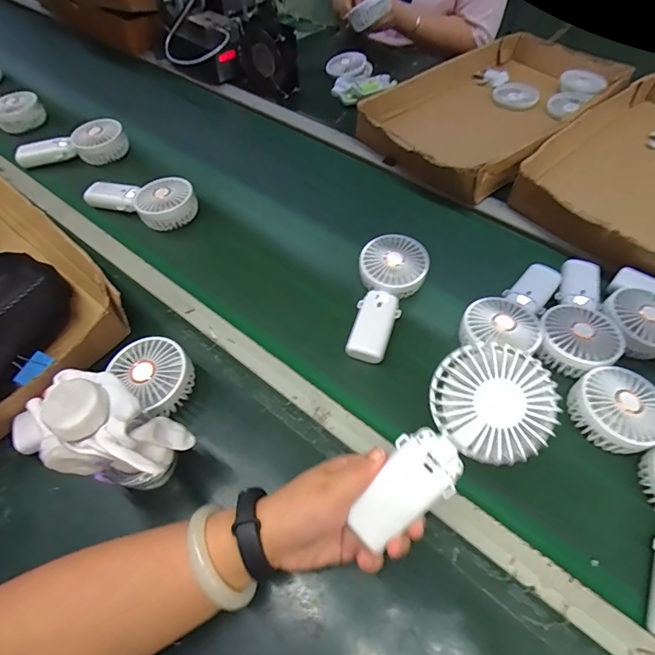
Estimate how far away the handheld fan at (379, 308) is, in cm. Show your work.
Edge pixels: (408, 236), (348, 356)
Actual size ≈ 17.5 cm
Apparent size = √((408 - 348)² + (356 - 236)²) = 134 px
Focal length ≈ 410 px
Distance = focal length × actual size / apparent size = 410 × 17.5 / 134 = 53.5 cm
